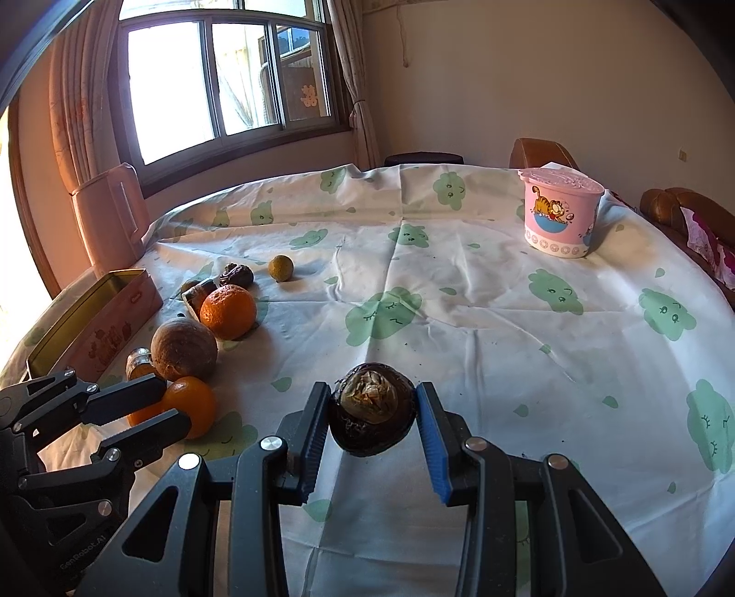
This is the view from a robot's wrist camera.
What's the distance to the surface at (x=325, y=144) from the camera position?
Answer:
About 180.8 centimetres
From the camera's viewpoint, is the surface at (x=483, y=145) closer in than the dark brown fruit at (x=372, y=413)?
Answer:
No
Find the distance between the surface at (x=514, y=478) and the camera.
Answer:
About 6.5 centimetres
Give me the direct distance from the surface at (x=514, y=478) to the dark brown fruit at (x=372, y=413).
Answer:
About 5.7 centimetres
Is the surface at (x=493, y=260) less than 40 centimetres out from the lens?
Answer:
Yes
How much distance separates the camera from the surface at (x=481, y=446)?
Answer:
About 7.6 centimetres
